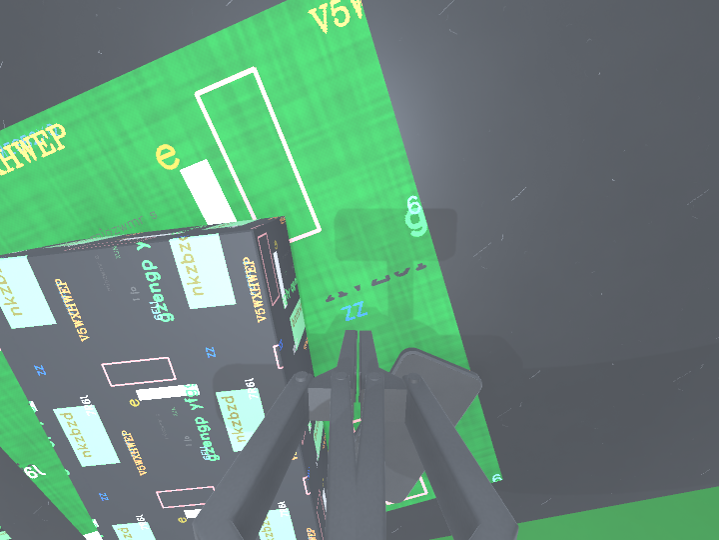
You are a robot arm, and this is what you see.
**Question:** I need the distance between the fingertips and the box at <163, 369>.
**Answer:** 109 millimeters

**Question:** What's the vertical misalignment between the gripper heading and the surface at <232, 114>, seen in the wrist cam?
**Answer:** up 126 millimeters

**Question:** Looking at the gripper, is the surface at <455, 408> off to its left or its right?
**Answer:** right

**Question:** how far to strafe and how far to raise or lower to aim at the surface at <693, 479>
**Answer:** right 322 millimeters and down 188 millimeters

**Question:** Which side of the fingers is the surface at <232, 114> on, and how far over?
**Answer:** left 80 millimeters

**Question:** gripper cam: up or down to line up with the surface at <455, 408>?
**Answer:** down

